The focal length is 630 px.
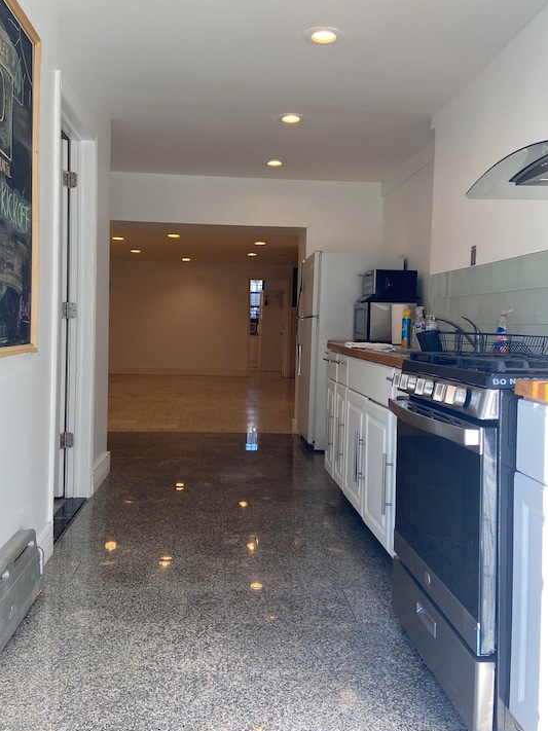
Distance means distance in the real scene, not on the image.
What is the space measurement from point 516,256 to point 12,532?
2.29m

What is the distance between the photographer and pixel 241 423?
260 inches

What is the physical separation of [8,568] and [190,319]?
1086 centimetres

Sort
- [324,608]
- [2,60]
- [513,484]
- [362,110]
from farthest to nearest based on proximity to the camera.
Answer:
[362,110], [324,608], [2,60], [513,484]

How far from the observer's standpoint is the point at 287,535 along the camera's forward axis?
3061 millimetres

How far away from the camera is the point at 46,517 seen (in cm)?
264

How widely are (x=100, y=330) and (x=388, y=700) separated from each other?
111 inches

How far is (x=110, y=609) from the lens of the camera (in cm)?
222

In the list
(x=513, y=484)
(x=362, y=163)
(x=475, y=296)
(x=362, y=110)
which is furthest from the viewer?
(x=362, y=163)

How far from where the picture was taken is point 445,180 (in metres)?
3.61

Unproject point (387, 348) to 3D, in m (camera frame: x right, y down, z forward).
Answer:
(0.63, -0.10, 3.50)

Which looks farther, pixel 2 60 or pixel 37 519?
pixel 37 519

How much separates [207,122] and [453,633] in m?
3.54

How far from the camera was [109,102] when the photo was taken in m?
3.79

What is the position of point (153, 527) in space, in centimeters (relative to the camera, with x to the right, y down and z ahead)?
(-59, 79, 311)

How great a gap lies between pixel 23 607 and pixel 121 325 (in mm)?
10850

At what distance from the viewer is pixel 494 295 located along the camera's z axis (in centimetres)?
298

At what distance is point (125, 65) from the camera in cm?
324

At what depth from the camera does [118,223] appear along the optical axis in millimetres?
5884

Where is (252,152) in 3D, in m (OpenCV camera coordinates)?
(-0.17, -1.69, 4.90)

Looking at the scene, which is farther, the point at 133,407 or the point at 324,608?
the point at 133,407

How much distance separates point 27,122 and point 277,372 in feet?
39.1

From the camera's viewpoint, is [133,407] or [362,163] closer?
[362,163]
